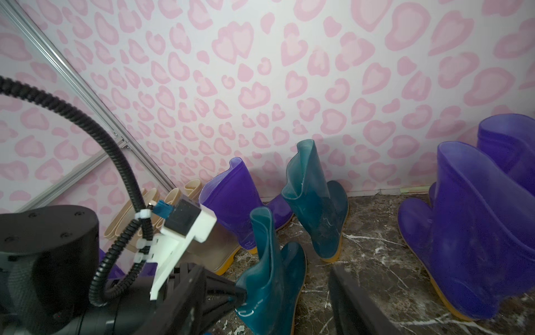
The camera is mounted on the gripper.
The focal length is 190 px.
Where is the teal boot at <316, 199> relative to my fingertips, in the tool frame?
right: 3.9 in, down: 5.1 in and forward: 9.7 in

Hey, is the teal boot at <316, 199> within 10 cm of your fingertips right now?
no

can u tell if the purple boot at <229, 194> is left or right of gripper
left

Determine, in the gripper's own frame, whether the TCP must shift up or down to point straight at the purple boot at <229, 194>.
down

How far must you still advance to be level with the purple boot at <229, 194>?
13.4 in

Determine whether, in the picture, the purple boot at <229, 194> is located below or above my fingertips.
above

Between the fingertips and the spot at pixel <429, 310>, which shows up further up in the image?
the fingertips

